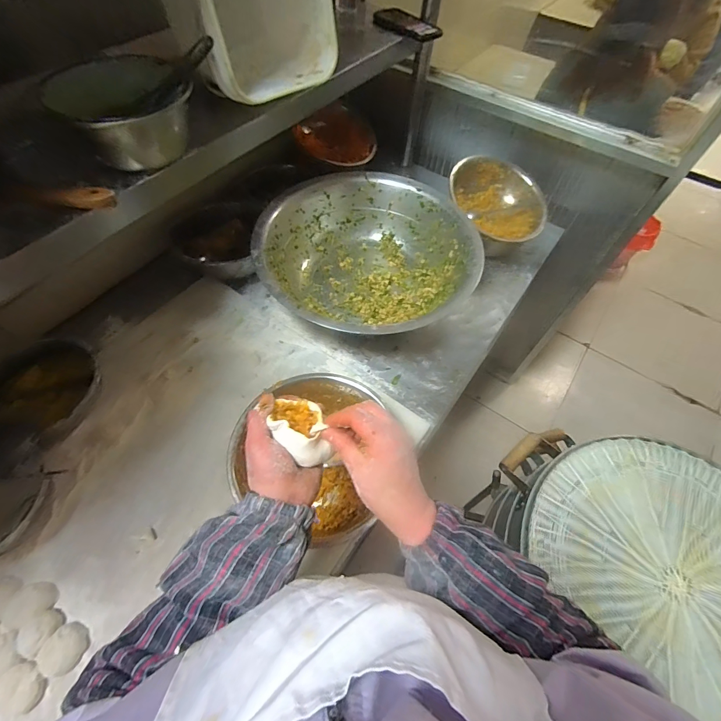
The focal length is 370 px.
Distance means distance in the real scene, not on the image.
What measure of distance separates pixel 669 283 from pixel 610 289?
47.0 centimetres

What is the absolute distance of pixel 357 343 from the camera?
32.38 inches

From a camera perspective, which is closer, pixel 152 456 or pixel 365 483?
pixel 365 483

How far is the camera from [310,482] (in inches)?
14.25

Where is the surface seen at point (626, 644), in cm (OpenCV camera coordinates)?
(44.8, 47.8, 62.0)

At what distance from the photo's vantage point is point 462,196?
39.05 inches

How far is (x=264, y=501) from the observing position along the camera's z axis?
0.329m

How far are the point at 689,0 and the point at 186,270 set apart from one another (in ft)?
7.152

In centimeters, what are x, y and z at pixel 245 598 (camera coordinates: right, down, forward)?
(-9.6, 19.9, 30.7)

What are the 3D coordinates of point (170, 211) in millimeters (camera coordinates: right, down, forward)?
(-419, -329, 816)

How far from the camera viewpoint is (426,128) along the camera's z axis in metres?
1.150

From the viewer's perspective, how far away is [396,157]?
47.84 inches

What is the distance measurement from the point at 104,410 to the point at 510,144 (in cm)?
120.0

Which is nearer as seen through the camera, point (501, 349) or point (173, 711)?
point (173, 711)

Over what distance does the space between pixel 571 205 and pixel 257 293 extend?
91.3cm

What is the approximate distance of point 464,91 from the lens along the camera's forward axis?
0.993m

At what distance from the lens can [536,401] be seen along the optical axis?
64.22 inches

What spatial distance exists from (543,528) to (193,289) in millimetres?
899

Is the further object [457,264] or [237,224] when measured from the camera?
[237,224]

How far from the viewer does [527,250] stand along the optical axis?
3.331ft

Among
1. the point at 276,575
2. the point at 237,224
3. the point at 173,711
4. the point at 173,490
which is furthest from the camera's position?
the point at 237,224

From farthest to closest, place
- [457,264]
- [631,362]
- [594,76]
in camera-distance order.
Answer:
[631,362]
[594,76]
[457,264]

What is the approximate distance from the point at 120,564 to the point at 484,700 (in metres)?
0.578
